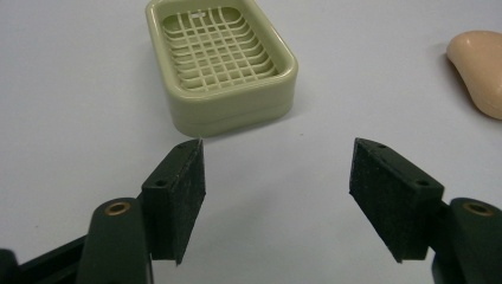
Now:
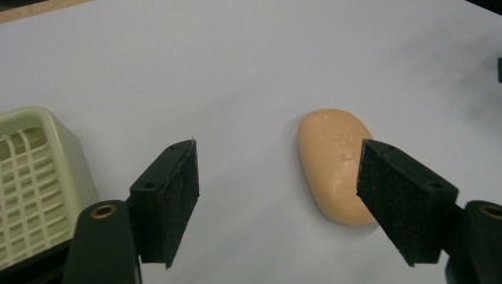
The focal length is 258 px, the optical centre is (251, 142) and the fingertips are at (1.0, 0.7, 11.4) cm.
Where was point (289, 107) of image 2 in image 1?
[429, 37]
